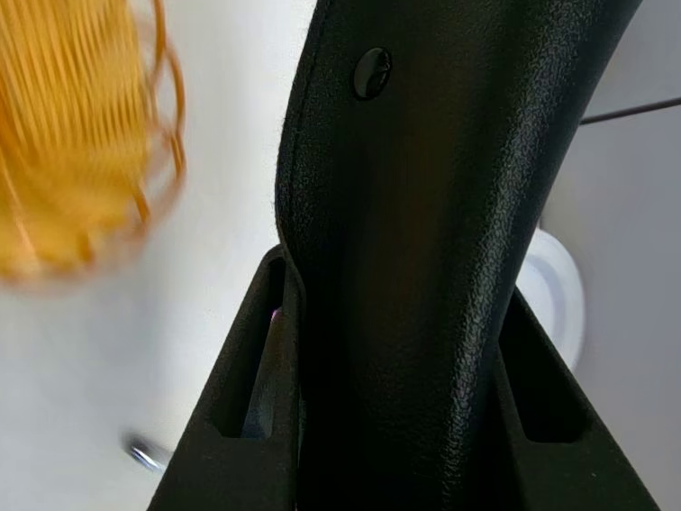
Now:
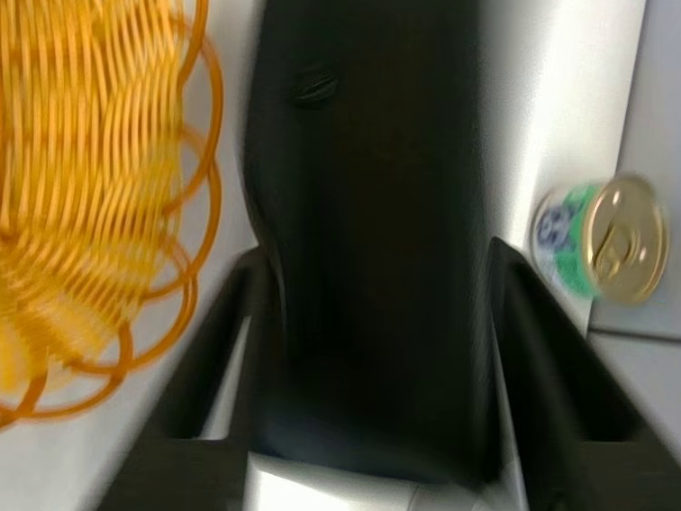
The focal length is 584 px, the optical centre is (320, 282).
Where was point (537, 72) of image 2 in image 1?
out of view
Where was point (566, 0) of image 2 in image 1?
out of view
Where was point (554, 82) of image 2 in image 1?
out of view
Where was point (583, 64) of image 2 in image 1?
out of view
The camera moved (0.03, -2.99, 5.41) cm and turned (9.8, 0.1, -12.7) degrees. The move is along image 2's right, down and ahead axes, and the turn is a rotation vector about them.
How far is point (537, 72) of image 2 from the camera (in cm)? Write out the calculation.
Same point in image 1: out of view, so can't triangulate
Depth by eye: about 39.5 cm
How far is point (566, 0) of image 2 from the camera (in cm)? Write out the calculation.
Same point in image 1: out of view, so can't triangulate
Depth by eye: about 41.1 cm
